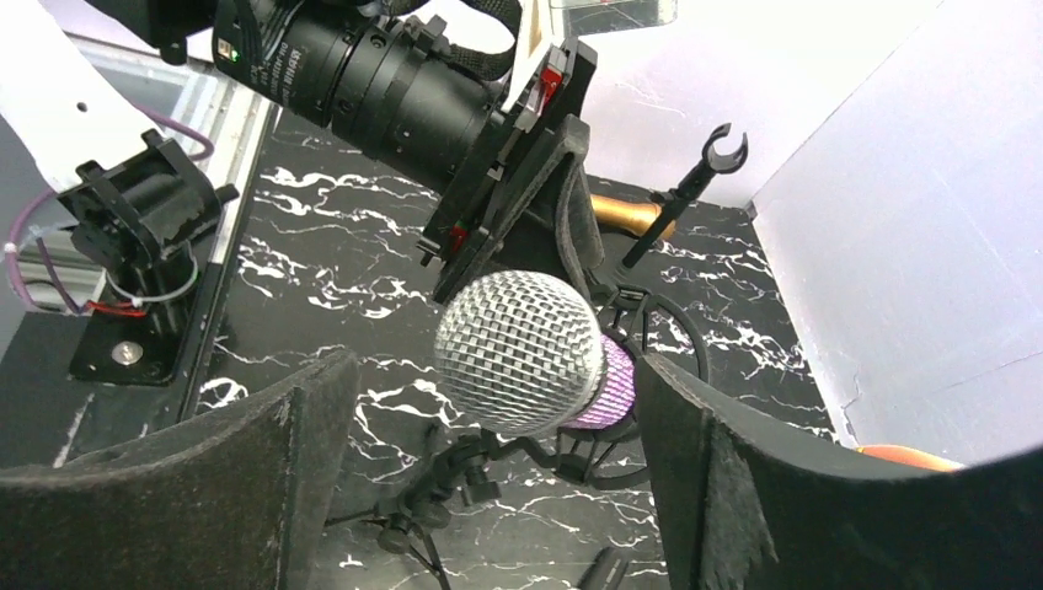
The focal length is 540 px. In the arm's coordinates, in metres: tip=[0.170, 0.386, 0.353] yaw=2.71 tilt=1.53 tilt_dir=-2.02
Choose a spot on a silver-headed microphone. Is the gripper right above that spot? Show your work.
Silver-headed microphone: pixel (538, 374)
Spot straight below the gripper: (492, 366)
Offset right in the image ~ 0.012 m
Offset up in the image ~ -0.002 m
Image right, in the arm's axes = (cos(yaw), sin(yaw)) = (cos(2.71), sin(2.71)) = (-0.908, 0.418)
Image up, in the arm's axes = (-sin(yaw), cos(yaw)) = (-0.418, -0.908)
Move = offset right * image right + offset up * image up = 0.012 * (-0.908, 0.418) + (-0.002) * (-0.418, -0.908) = (-0.010, 0.007) m
New position = tip + move = (0.170, 0.386) + (-0.010, 0.007) = (0.160, 0.393) m
Distance to move = sqrt((-0.010)**2 + 0.007**2) = 0.012 m
Lined up (within 0.02 m)? 0.012 < 0.02, so yes
